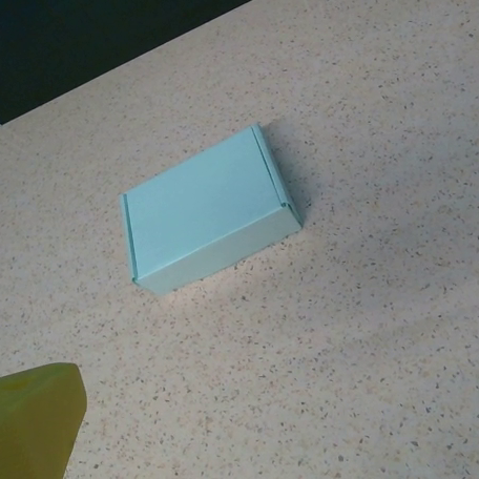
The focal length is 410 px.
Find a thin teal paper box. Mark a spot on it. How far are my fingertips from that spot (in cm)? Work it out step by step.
Where the fingertips would meet: pixel (287, 383), depth ≈ 9.3 cm
Thin teal paper box: pixel (220, 206), depth ≈ 35.6 cm
Forward = object depth - fingertip depth = 35.6 - 9.3 = 26.3 cm
Right of the fingertips ≈ -5.4 cm
Down from the fingertips ≈ -5.6 cm
Distance = sqrt(forward^2 + right^2 + down^2) = sqrt(26.3^2 + (-5.4)^2 + (-5.6)^2) = 27.4 cm
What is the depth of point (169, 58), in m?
0.558
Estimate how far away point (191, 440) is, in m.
0.316
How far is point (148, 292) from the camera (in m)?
0.394
